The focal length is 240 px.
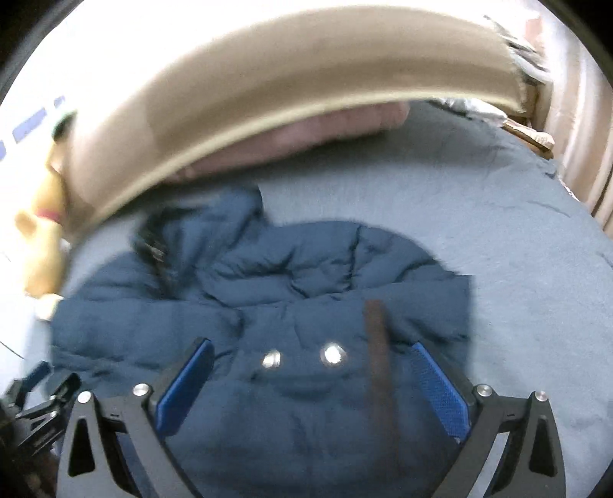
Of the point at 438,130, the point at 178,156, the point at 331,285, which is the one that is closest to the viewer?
the point at 331,285

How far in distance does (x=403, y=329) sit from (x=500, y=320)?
12.9 centimetres

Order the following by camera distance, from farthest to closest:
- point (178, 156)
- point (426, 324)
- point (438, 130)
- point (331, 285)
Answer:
point (438, 130), point (178, 156), point (331, 285), point (426, 324)

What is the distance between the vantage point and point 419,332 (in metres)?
0.16

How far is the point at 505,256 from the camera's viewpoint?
0.714 feet

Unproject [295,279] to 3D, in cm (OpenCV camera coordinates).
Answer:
(-0.9, 1.1, 22.6)

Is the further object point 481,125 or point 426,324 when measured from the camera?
point 481,125

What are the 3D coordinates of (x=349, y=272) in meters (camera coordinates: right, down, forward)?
(0.041, 0.003, 0.216)

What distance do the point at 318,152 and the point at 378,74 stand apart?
0.23m

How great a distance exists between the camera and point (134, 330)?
0.19 m

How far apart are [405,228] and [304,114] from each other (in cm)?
20.2

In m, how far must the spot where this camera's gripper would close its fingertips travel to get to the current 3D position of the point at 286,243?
0.13

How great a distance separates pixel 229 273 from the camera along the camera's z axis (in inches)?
9.35

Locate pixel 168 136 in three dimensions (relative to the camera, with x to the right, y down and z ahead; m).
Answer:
(-0.204, -0.198, 0.269)

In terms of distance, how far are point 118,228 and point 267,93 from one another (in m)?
0.44

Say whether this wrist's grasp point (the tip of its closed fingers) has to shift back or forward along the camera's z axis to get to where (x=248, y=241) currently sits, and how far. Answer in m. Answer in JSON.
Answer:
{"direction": "forward", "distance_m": 0.129}

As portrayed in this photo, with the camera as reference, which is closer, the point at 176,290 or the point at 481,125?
the point at 176,290

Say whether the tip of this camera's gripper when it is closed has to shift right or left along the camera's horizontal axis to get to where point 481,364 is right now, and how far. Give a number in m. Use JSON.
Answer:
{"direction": "right", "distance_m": 0.161}

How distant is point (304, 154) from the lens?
44.2cm

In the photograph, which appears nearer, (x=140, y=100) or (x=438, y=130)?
(x=140, y=100)

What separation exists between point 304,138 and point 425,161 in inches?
8.96

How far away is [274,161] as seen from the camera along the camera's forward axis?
443 millimetres

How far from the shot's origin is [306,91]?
243 mm

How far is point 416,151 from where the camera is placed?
0.39m

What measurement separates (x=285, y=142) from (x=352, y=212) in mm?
188

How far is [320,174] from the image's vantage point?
15.13 inches

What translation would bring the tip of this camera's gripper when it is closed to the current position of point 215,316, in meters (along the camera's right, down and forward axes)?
(-0.078, 0.005, 0.063)
